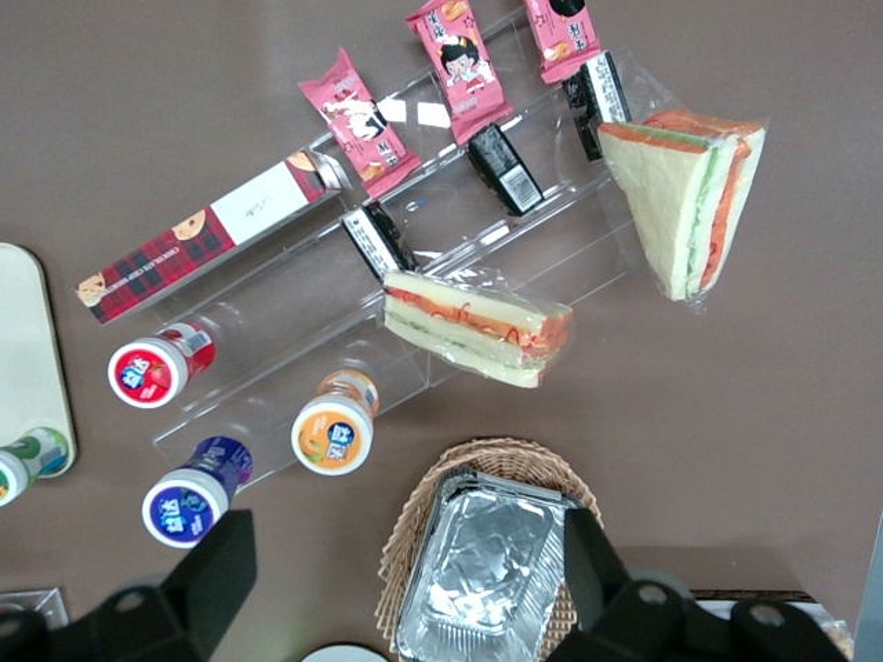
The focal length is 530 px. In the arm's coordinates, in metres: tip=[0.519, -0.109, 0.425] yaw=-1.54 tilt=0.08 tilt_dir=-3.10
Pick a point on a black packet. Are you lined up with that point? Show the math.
Black packet: at (501, 168)
Spot straight below the gripper: (434, 337)
Gap right in the image: about 0.055 m
Gap up in the image: about 0.120 m
Image right, in the arm's axes = (cos(yaw), sin(yaw)) = (cos(-1.54), sin(-1.54)) = (0.031, -1.000)
Image up, in the arm's axes = (-sin(yaw), cos(yaw)) = (1.000, 0.031)
Move = gap right * image right + gap up * image up = 0.055 * (0.031, -1.000) + 0.120 * (1.000, 0.031) = (0.122, -0.051) m
New position = tip + move = (0.519, -0.109) + (0.122, -0.051) = (0.641, -0.160) m
Length of the move = sqrt(0.122^2 + (-0.051)^2) = 0.132 m
Lined up (within 0.02 m)? 0.132 >= 0.02, so no
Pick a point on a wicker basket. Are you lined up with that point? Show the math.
Wicker basket: at (519, 461)
Spot straight below the gripper: (434, 337)
Gap right in the image: about 0.083 m
Gap up in the image: about -0.179 m
Image right, in the arm's axes = (cos(yaw), sin(yaw)) = (cos(-1.54), sin(-1.54)) = (0.031, -1.000)
Image up, in the arm's axes = (-sin(yaw), cos(yaw)) = (1.000, 0.031)
Move = gap right * image right + gap up * image up = 0.083 * (0.031, -1.000) + (-0.179) * (1.000, 0.031) = (-0.176, -0.089) m
New position = tip + move = (0.519, -0.109) + (-0.176, -0.089) = (0.343, -0.198) m
Length of the move = sqrt((-0.176)^2 + (-0.089)^2) = 0.197 m
Lined up (within 0.02 m)? 0.197 >= 0.02, so no
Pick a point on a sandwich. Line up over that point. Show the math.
Sandwich: at (685, 166)
Spot straight below the gripper: (434, 337)
Gap right in the image: about 0.155 m
Gap up in the image: about 0.111 m
Image right, in the arm's axes = (cos(yaw), sin(yaw)) = (cos(-1.54), sin(-1.54)) = (0.031, -1.000)
Image up, in the arm's axes = (-sin(yaw), cos(yaw)) = (1.000, 0.031)
Move = gap right * image right + gap up * image up = 0.155 * (0.031, -1.000) + 0.111 * (1.000, 0.031) = (0.116, -0.152) m
New position = tip + move = (0.519, -0.109) + (0.116, -0.152) = (0.635, -0.261) m
Length of the move = sqrt(0.116^2 + (-0.152)^2) = 0.191 m
Already lined up (within 0.02 m)? 0.191 >= 0.02, so no
